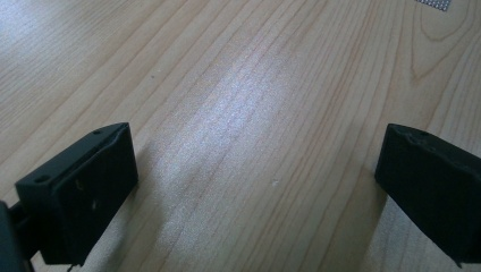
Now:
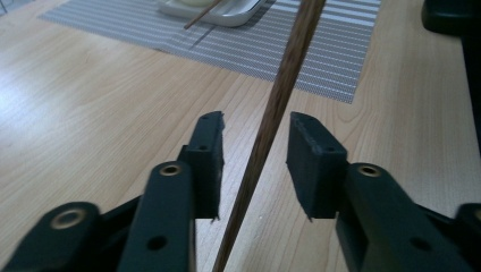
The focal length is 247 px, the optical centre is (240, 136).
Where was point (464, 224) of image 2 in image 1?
on the gripper
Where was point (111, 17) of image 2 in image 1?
out of view
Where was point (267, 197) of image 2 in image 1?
[288, 151]
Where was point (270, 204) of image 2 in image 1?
[292, 164]
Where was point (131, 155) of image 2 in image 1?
[67, 55]
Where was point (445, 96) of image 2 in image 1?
out of view
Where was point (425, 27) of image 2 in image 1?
out of view
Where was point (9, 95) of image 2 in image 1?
out of view
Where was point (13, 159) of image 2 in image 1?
out of view
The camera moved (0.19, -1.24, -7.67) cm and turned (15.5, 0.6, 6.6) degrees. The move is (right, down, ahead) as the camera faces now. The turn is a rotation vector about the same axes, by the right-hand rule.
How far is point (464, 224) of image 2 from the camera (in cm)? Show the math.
In image 1: it moves with the camera, so can't triangulate
Estimated depth ~ 5.9 cm
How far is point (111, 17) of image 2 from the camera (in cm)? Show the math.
In image 1: out of view, so can't triangulate
Estimated depth ~ 34.5 cm
